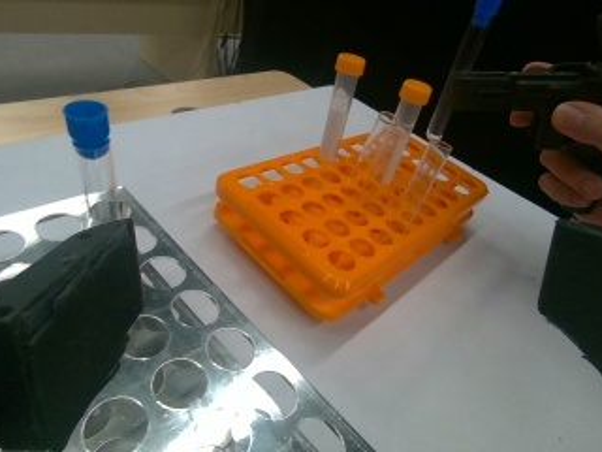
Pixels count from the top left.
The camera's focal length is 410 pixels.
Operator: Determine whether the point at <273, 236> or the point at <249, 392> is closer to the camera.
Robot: point at <249, 392>
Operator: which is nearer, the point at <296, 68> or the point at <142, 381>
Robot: point at <142, 381>
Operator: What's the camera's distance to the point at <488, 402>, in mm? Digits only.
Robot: 263
